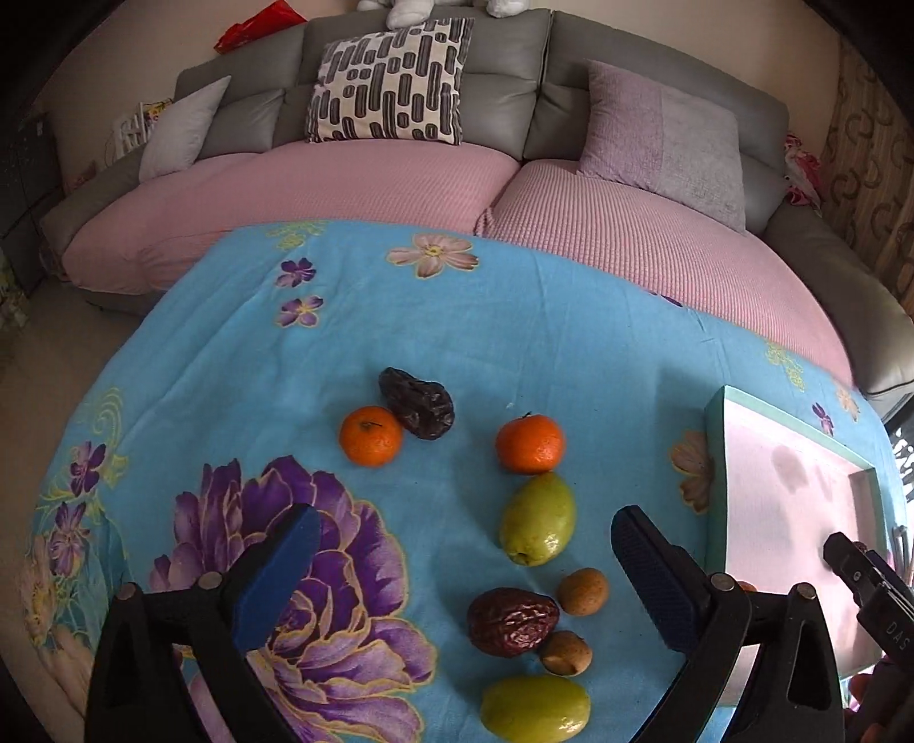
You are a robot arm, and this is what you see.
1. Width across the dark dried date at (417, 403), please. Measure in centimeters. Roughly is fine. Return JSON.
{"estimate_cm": 3}
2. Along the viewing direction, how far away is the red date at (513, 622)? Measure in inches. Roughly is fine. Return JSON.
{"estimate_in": 5}
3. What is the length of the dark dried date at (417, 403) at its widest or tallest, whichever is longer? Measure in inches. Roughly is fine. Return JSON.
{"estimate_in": 2}
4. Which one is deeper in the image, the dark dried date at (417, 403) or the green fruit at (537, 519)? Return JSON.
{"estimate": "dark dried date"}
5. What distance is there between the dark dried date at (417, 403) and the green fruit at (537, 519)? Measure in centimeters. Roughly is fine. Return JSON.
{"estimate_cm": 9}
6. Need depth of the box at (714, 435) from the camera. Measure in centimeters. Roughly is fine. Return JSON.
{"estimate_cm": 21}
